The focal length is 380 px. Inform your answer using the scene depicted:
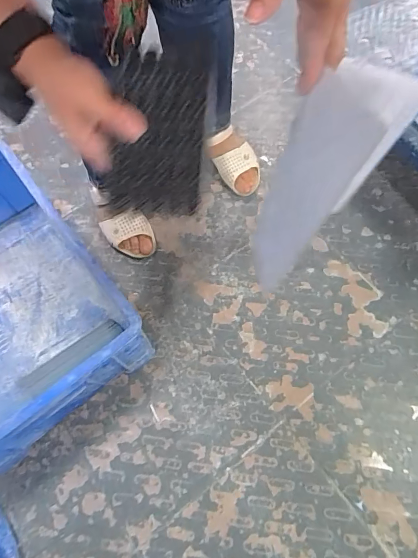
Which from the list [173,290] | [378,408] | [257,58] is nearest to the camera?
[378,408]

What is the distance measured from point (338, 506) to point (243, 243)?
496mm

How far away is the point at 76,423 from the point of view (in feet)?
2.19

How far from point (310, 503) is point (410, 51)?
90.3cm

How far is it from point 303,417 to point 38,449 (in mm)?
465

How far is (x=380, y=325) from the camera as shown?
715 millimetres

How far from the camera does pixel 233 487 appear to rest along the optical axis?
61.9cm

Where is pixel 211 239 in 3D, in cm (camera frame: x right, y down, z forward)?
(0.6, -8.5, 81.0)

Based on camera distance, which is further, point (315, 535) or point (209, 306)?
point (209, 306)

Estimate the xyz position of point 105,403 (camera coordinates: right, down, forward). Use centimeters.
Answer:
(-18.6, 22.3, 67.9)

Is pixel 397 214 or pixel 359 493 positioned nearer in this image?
pixel 359 493

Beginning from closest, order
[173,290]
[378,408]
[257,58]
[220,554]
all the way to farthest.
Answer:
[220,554], [378,408], [173,290], [257,58]

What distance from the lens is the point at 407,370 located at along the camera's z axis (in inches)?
26.76

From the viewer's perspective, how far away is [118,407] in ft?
2.22

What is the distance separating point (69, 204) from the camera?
2.801ft

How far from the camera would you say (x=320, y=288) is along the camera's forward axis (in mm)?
752

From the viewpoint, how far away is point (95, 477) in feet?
2.09

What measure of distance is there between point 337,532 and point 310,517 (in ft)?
0.15

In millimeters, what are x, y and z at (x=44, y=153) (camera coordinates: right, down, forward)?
(-403, -308, 928)

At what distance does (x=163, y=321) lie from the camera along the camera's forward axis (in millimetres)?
737

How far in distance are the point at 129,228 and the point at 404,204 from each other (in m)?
0.59

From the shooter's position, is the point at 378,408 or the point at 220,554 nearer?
the point at 220,554

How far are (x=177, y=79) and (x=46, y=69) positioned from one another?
11.4 cm
